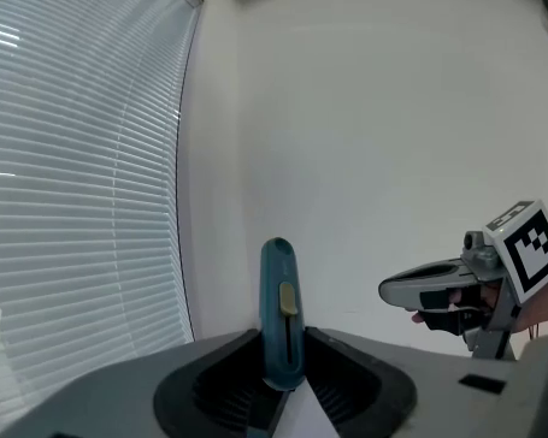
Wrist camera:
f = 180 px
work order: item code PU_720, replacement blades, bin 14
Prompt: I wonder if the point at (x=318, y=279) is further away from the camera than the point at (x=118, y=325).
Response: yep

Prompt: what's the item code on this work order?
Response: the item code is PU_720.

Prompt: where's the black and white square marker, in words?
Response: it's on the device held in the hand on the right.

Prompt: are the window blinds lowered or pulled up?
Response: lowered

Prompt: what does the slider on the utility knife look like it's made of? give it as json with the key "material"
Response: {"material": "plastic"}

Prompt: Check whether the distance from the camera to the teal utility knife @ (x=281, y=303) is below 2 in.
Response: nope

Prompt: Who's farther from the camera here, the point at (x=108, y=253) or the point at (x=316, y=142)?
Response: point at (x=316, y=142)

